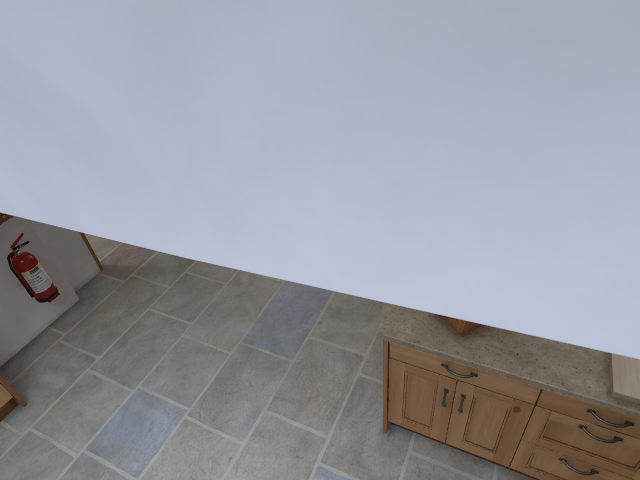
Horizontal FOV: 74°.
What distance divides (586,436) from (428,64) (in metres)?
1.979

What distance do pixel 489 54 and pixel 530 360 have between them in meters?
1.671

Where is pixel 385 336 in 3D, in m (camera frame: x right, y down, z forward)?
(0.281, 0.414, 1.828)

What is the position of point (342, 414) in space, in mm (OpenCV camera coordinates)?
(133, 1034, 2524)

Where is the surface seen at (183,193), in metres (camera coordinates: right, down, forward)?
(-0.152, -0.052, 0.475)

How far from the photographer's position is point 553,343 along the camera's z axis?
1717 mm

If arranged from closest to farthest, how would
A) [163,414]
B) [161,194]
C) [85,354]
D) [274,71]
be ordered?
[274,71]
[161,194]
[163,414]
[85,354]

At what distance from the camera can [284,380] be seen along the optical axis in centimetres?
273.9

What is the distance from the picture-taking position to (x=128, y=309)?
336.6 centimetres

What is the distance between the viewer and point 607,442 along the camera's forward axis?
5.356ft

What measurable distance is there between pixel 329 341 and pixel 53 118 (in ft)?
8.624

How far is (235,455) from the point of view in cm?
239.4

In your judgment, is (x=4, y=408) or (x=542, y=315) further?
(x=4, y=408)

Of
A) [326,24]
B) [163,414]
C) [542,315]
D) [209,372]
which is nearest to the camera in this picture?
[326,24]

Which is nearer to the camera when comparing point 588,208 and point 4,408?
point 588,208

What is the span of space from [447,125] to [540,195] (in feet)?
0.291

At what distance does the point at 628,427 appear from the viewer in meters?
1.585

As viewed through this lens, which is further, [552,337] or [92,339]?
[92,339]

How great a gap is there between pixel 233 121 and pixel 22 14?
232 millimetres

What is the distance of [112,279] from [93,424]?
4.498 feet

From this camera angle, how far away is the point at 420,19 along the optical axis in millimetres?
279

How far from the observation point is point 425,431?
7.308 ft

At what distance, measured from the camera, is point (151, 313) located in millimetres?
3309
